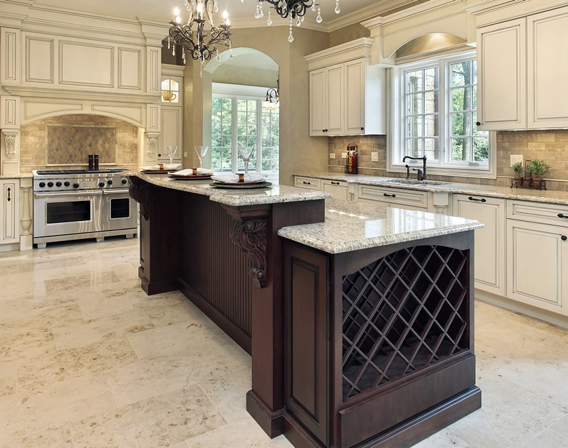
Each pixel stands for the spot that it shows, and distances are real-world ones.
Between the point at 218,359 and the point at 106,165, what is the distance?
16.6 ft

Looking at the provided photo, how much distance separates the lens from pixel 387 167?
5.57 metres

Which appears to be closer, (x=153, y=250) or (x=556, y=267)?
(x=556, y=267)

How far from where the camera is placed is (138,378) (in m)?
2.49

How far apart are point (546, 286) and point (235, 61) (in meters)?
7.04

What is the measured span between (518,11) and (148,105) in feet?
16.2

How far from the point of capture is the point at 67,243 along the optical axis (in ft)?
20.1

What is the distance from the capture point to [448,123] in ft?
15.9

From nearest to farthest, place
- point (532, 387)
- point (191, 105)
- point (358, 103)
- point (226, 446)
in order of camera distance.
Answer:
1. point (226, 446)
2. point (532, 387)
3. point (358, 103)
4. point (191, 105)

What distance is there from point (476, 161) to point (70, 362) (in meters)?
4.04

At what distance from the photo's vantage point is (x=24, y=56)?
5699 mm

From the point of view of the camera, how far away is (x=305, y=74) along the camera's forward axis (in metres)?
6.25

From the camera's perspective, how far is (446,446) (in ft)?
6.16

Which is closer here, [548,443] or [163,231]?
[548,443]

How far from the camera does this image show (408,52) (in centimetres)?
508

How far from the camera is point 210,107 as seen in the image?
23.2 ft

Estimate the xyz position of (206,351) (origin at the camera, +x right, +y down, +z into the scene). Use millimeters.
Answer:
(-493, 811, 2855)

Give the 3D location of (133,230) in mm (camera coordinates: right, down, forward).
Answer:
(-2170, 87, 6484)

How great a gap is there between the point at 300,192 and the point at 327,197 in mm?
129

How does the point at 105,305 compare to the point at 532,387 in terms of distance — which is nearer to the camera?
the point at 532,387

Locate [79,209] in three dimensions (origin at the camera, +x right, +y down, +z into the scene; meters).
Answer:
(-2.76, -0.20, 6.04)

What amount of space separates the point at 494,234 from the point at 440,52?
2223mm

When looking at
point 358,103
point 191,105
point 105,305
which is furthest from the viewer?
point 191,105
